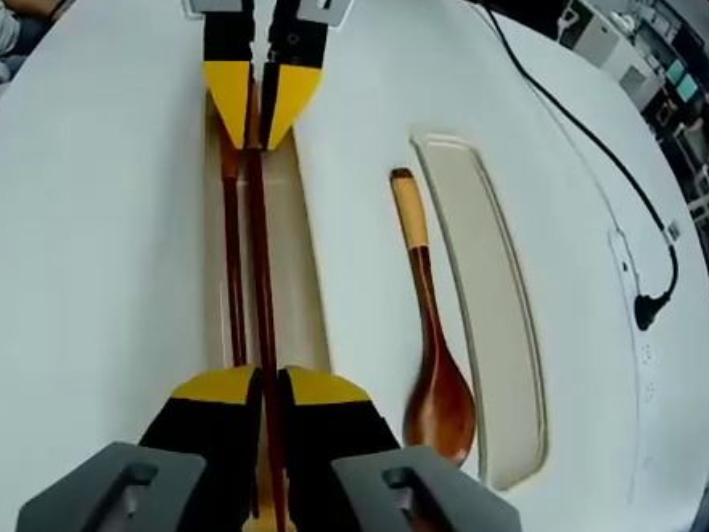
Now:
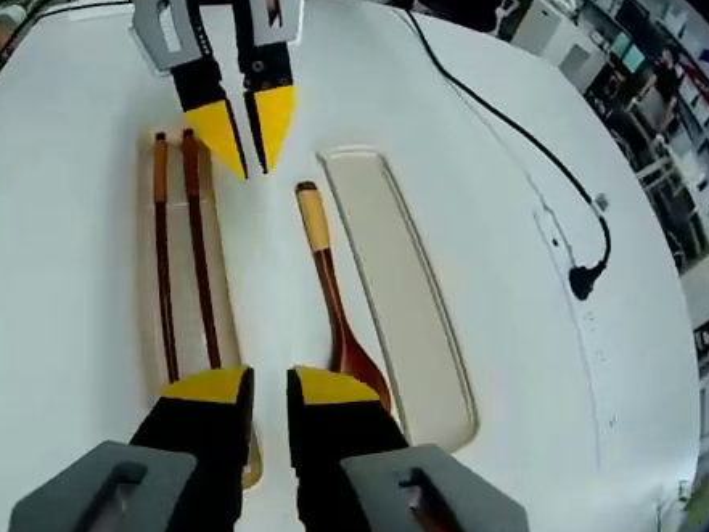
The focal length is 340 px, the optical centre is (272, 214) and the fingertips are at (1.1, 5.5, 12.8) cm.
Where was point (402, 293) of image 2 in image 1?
[494, 302]
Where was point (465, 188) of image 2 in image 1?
[550, 196]
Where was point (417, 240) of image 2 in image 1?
[509, 244]
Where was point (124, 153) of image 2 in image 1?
[186, 123]
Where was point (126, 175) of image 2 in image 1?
[188, 147]
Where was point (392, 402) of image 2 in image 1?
[475, 421]
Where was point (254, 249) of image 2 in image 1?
[344, 240]
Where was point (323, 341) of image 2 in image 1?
[416, 349]
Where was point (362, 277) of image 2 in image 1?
[457, 281]
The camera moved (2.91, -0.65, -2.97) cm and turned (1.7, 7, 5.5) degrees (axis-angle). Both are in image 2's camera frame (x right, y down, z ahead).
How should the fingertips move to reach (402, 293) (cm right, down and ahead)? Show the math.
Match in image 1: (494, 302)
Lens distortion: too large to triangulate
Depth ≈ 21.0 cm
Right of the camera ≈ 8.6 cm
Down from the camera ≈ 5.2 cm
Offset = (right, down, depth) − fingertips = (8.6, 5.2, 21.0) − (1.1, 5.5, 12.8) = (7.5, -0.3, 8.2) cm
Is that point where the fingertips would close? no
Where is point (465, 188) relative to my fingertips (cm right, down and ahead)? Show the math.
Match in image 1: (550, 196)
Lens distortion: too large to triangulate
Depth ≈ 27.3 cm
Right of the camera ≈ 17.5 cm
Down from the camera ≈ -2.4 cm
Offset = (right, down, depth) − fingertips = (17.5, -2.4, 27.3) − (1.1, 5.5, 12.8) = (16.4, -7.9, 14.5) cm
Is that point where the fingertips would close? no
